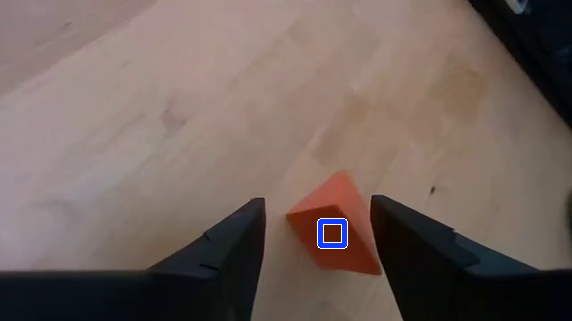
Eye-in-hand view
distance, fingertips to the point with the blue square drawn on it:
10 millimeters
